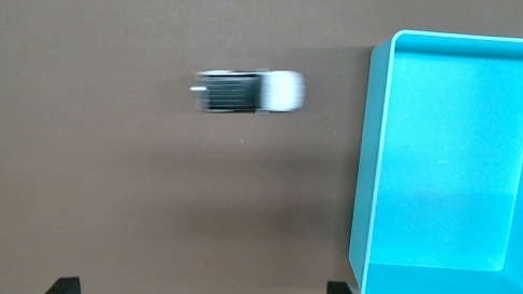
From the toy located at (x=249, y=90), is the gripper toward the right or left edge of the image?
left
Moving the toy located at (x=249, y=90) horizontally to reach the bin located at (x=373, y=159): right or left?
right
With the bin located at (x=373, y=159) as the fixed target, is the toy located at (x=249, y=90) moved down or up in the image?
down
